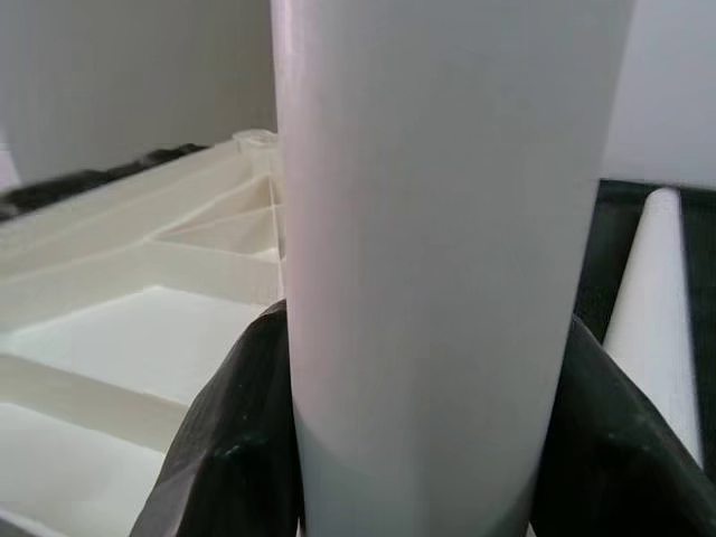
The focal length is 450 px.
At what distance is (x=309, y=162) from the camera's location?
54 mm

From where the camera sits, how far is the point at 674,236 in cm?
29.9

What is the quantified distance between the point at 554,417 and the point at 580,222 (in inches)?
1.04

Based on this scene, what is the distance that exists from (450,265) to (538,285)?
12 mm

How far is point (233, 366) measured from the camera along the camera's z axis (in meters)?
0.066

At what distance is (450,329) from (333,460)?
2.3 centimetres

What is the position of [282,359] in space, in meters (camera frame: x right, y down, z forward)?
(-0.011, 0.014, 0.066)

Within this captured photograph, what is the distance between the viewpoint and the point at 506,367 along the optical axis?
5.5cm

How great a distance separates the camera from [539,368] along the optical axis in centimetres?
5.7

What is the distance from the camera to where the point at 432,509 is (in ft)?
0.191

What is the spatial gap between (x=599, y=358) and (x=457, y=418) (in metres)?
0.025

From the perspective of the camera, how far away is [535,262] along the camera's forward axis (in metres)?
0.054

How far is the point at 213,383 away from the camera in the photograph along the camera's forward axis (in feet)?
0.218

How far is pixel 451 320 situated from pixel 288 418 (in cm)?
2.6

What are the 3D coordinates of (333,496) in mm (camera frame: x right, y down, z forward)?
(-3, 31, 61)

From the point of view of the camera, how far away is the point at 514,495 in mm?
61

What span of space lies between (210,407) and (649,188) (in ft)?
1.473

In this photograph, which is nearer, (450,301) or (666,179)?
(450,301)

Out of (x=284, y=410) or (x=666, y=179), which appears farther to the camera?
(x=666, y=179)

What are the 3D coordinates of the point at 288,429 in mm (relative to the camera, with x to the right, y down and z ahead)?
(-9, 22, 60)
